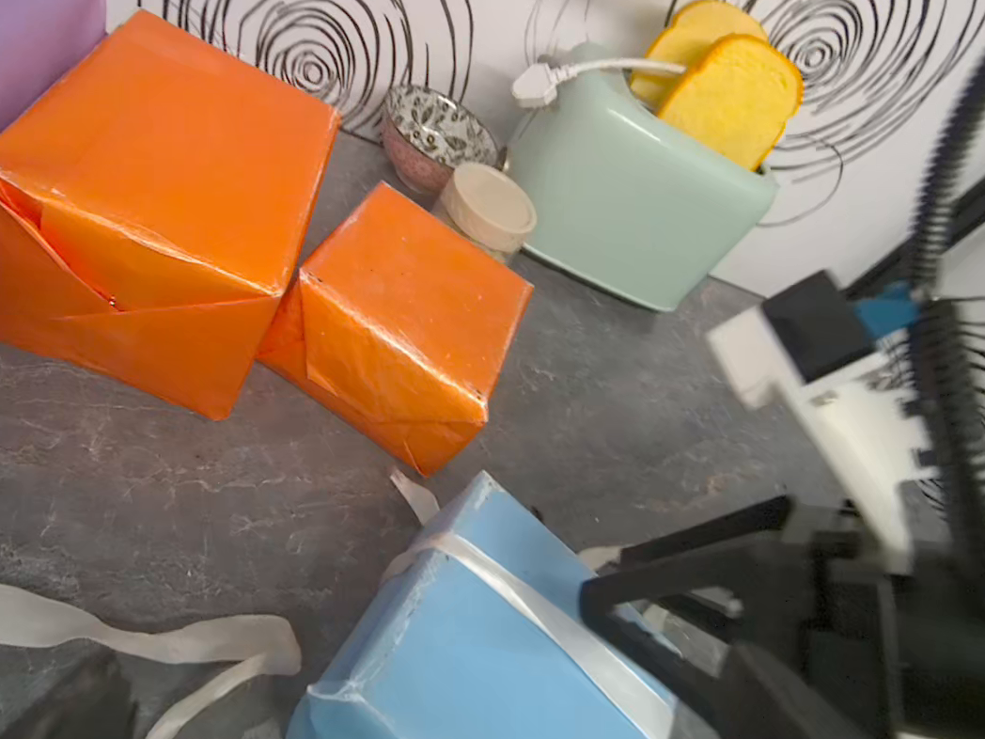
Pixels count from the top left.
From what the wrist cam shows, up or down to be dead-on the blue box at x=459, y=736?

In the picture, down.

Along the line the hand is pointing, how far ahead of the fingertips does the blue box at x=459, y=736 lie, in centimeters?

About 8.5 cm, forward only.

In which direction and by how much should the end effector translate sideways to align with the blue box at x=459, y=736, in centimeters?

1.6 cm right.

